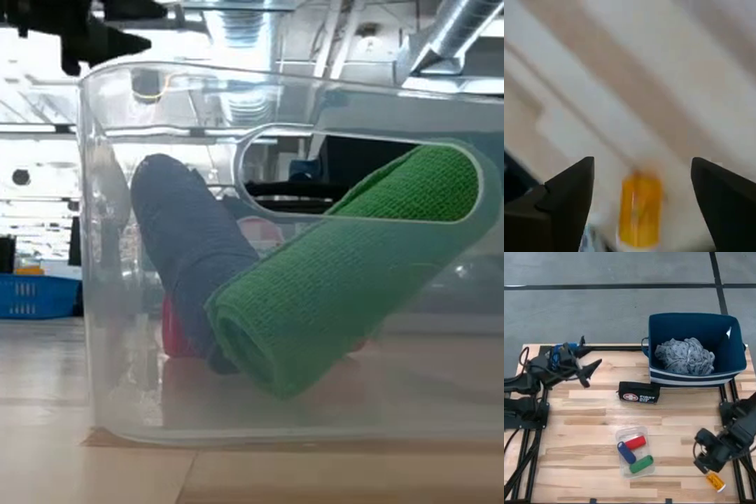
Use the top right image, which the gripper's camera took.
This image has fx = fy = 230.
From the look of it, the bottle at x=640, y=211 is 21.6 cm from the camera.
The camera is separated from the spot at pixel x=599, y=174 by 24.3 cm.
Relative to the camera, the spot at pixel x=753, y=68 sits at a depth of 18.0 cm.
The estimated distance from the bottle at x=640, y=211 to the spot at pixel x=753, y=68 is 15.7 cm.
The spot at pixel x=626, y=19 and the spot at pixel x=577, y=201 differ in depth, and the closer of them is the spot at pixel x=577, y=201.
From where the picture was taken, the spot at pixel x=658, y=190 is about 22.7 cm away.
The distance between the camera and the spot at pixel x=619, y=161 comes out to 23.3 cm.
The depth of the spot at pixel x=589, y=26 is 19.4 cm.
